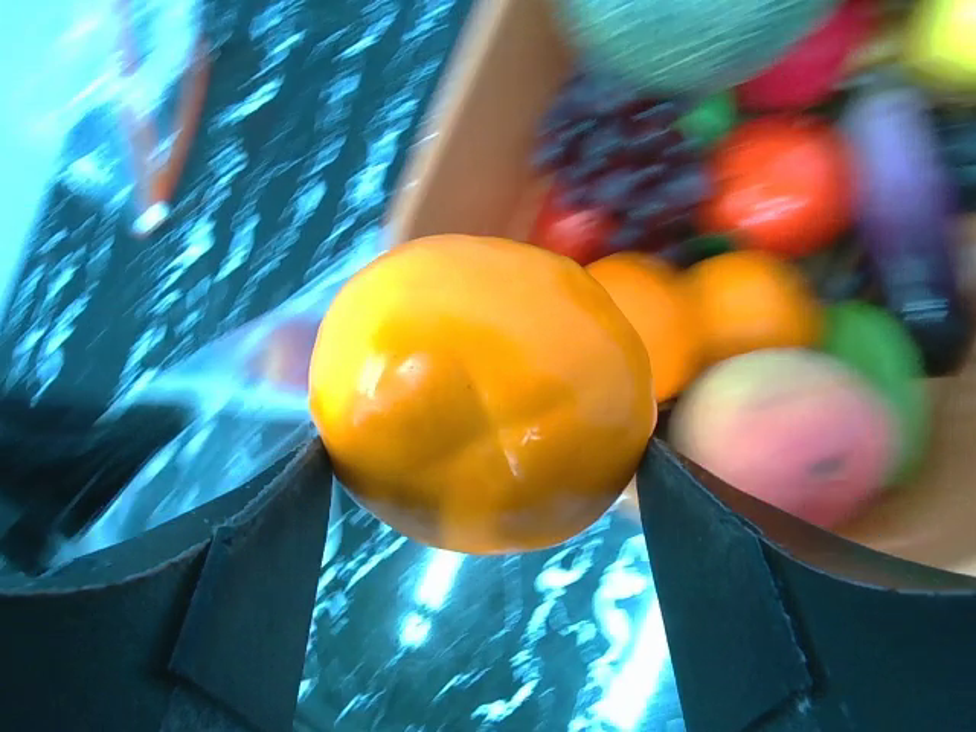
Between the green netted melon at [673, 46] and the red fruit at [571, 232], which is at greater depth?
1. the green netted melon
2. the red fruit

2

